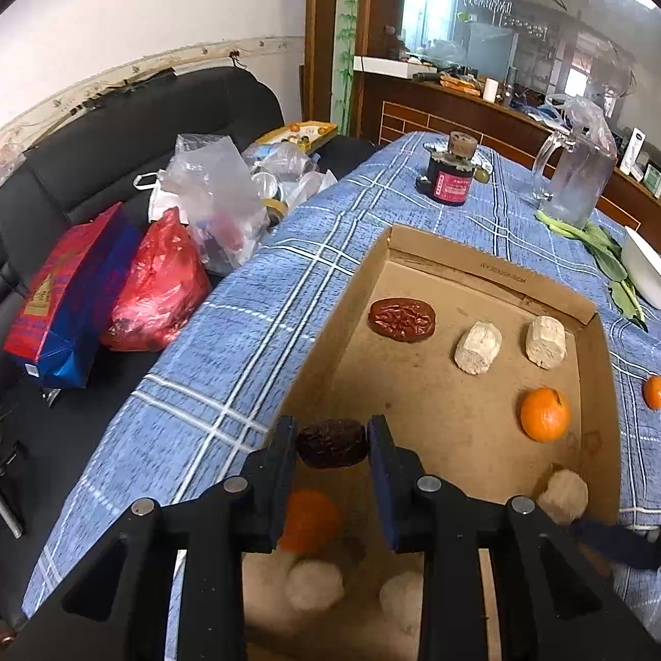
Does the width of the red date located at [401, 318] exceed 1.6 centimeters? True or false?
True.
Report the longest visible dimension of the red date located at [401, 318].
4.4 centimeters.
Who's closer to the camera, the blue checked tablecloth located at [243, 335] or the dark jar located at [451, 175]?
The blue checked tablecloth.
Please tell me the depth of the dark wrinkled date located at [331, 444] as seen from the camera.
11.5 centimeters.
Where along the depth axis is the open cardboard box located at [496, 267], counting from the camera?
22.1 centimeters.
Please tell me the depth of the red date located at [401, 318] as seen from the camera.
19.6 centimeters.
